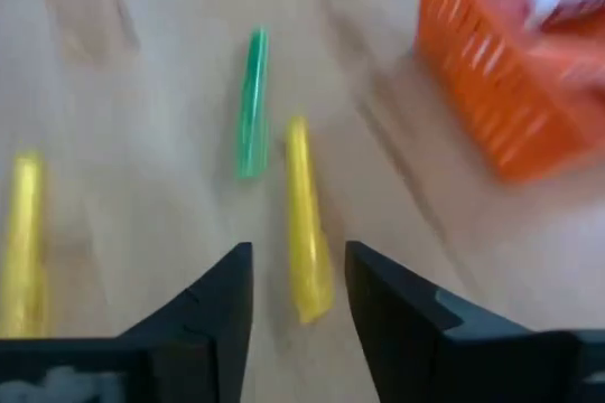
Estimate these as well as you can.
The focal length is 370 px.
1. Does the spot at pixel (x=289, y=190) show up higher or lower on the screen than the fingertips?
higher
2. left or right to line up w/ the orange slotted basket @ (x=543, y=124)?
right
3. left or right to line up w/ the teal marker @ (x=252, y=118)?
left
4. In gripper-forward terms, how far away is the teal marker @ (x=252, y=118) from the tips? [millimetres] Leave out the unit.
74
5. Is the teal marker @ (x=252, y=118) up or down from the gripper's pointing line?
up
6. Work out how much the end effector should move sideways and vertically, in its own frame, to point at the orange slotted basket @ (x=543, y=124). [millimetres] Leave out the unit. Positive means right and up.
(79, 37)
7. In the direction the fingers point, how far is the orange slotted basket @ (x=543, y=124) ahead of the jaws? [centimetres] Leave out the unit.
2.4
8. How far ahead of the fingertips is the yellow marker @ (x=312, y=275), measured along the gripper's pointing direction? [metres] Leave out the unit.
0.023
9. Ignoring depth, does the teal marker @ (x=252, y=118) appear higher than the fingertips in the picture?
yes
